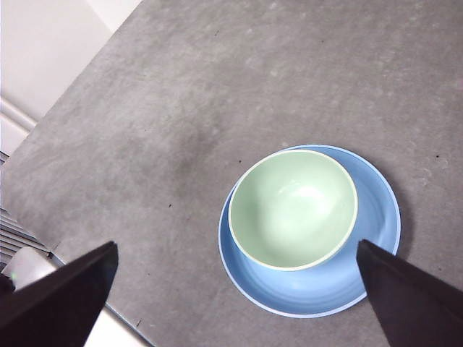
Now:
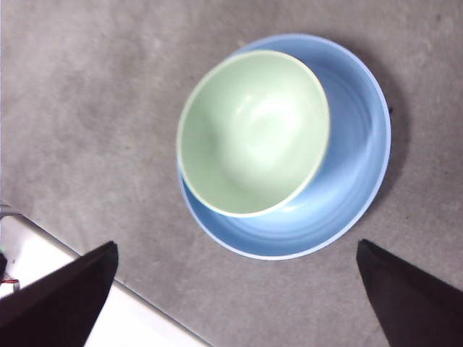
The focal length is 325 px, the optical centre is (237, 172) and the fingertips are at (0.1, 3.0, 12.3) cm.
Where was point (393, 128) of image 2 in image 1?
[400, 228]
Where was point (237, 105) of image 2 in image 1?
[280, 186]
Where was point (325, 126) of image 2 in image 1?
[351, 215]
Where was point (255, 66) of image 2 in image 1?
[302, 160]
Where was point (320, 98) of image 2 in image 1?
[351, 194]
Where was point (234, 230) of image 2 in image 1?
[257, 289]
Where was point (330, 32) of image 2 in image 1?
[356, 151]
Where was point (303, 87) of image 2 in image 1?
[337, 182]
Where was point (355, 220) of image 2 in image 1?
[367, 293]
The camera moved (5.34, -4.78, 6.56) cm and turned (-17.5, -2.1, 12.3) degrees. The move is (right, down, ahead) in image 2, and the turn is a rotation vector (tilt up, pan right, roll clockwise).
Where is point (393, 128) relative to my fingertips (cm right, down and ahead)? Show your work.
In image 1: (400, 228)
Lens distortion: small
Without the rotation = (400, 228) rotated by (17.5, 2.1, -12.3) degrees = (415, 90)
Shift in y = 90 - 128 = -38 px
Pixels from centre = 90 - 172 = -82 px
Depth = (focal length · move down - pixels from centre · move ahead) / shift = (325 · (-4.78) - (-82) · 6.56) / (-38) = (-1553.5 - (-537.92)) / (-38) = -1015.58 / (-38) = 26.7 cm
Right of the camera ≈ 12.6 cm
Down from the camera ≈ -3.6 cm
From the fingertips = (right, down, depth) - fingertips = (12.6, -3.6, 26.7) - (0.1, 3.0, 12.3) = (12.5, -6.6, 14.4) cm
Between the fingers? no
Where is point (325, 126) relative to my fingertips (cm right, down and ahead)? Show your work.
In image 1: (351, 215)
Lens distortion: small
Without the rotation = (351, 215) rotated by (17.5, 2.1, -12.3) degrees = (363, 88)
Shift in x = 363 - 325 = 38 px
Pixels from centre = 363 - 237 = 126 px
Depth = (focal length · move right - pixels from centre · move ahead) / shift = (325 · 5.34 - 126 · 6.56) / 38 = (1735.5 - 826.56) / 38 = 908.94 / 38 = 23.9 cm
Right of the camera = (x - centre x) · depth / focal length = (325 - 237) · 23.9 / 325 = 6.5 cm
Down from the camera = (y - centre y) · depth / focal length = (126 - 172) · 23.9 / 325 = -3.4 cm
From the fingertips = (right, down, depth) - fingertips = (6.5, -3.4, 23.9) - (0.1, 3.0, 12.3) = (6.4, -6.4, 11.6) cm
Between the fingers? no
